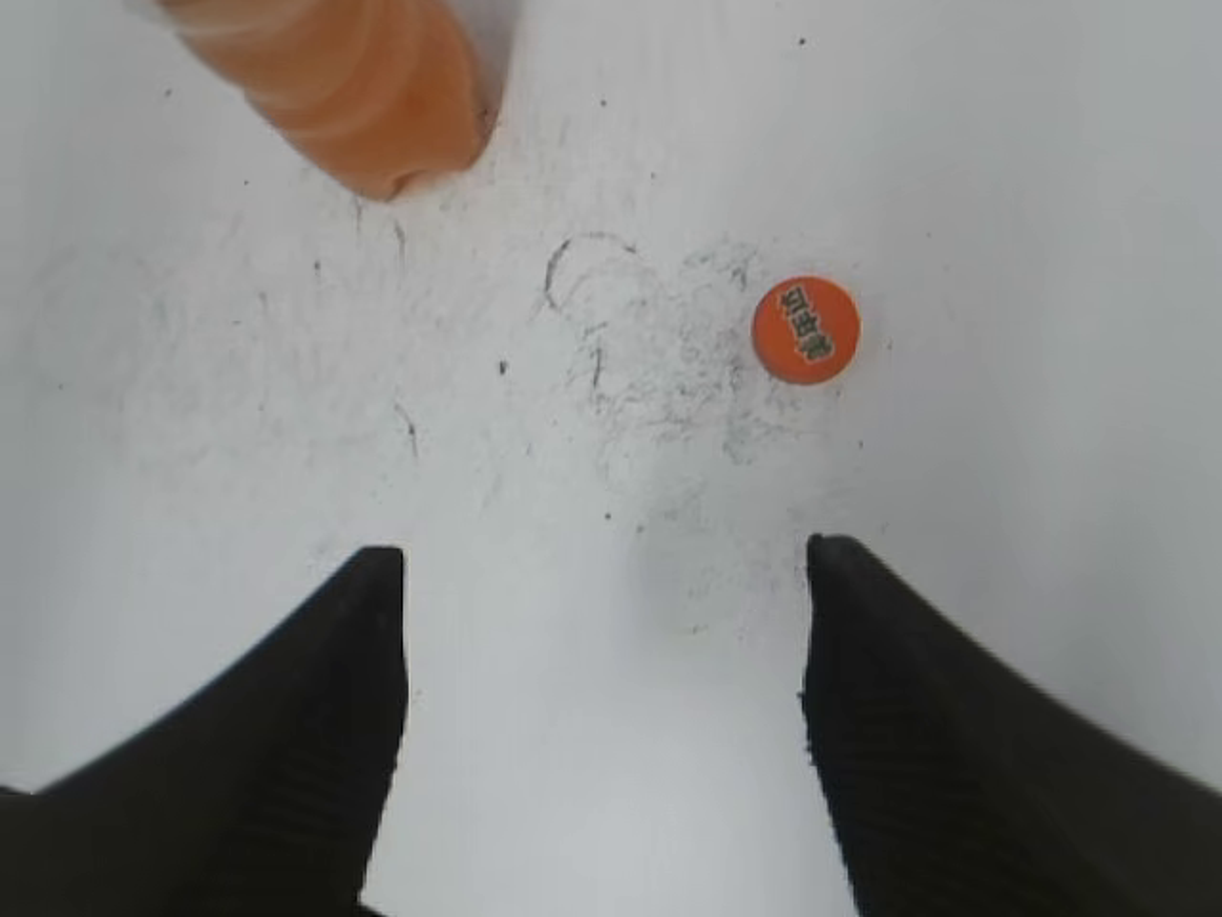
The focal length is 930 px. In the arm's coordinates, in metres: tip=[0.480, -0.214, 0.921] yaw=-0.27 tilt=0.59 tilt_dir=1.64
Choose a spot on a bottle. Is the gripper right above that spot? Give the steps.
Bottle: pixel (367, 85)
Spot straight below the gripper: (709, 575)
Gap right in the picture ~ -0.066 m
Gap up in the picture ~ 0.111 m
Picture right, in the arm's axes = (cos(yaw), sin(yaw)) = (cos(-0.27), sin(-0.27)) = (0.964, -0.267)
Picture up, in the arm's axes = (-sin(yaw), cos(yaw)) = (0.267, 0.964)
Move = gap right * picture right + gap up * picture up = -0.066 * (0.964, -0.267) + 0.111 * (0.267, 0.964) = (-0.034, 0.125) m
Target = tip + move = (0.480, -0.214) + (-0.034, 0.125) = (0.446, -0.089) m
Distance to move = sqrt((-0.034)**2 + 0.125**2) = 0.130 m
Lined up (within 0.02 m)? 0.130 >= 0.02, so no
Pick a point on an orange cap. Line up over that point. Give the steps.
Orange cap: pixel (808, 323)
Spot straight below the gripper: (709, 575)
Gap right in the picture ~ 0.029 m
Gap up in the picture ~ 0.066 m
Picture right, in the arm's axes = (cos(yaw), sin(yaw)) = (cos(-0.27), sin(-0.27)) = (0.964, -0.267)
Picture up, in the arm's axes = (-sin(yaw), cos(yaw)) = (0.267, 0.964)
Move = gap right * picture right + gap up * picture up = 0.029 * (0.964, -0.267) + 0.066 * (0.267, 0.964) = (0.046, 0.056) m
Target = tip + move = (0.480, -0.214) + (0.046, 0.056) = (0.526, -0.158) m
Distance to move = sqrt(0.046**2 + 0.056**2) = 0.072 m
Lined up before moving (within 0.02 m)? 0.072 >= 0.02, so no
